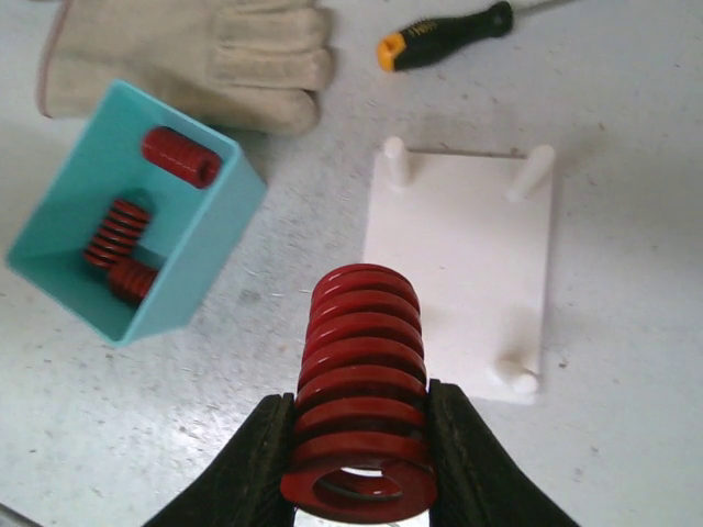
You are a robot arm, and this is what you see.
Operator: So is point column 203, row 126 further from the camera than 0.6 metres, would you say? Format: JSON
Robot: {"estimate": false}
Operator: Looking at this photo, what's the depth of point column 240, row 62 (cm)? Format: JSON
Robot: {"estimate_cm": 32.1}
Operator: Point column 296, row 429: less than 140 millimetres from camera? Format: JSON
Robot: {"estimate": true}
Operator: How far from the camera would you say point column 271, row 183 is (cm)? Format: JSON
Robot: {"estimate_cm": 32.8}
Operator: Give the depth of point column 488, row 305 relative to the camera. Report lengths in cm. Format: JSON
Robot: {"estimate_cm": 27.9}
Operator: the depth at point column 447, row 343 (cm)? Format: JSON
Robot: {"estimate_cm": 27.9}
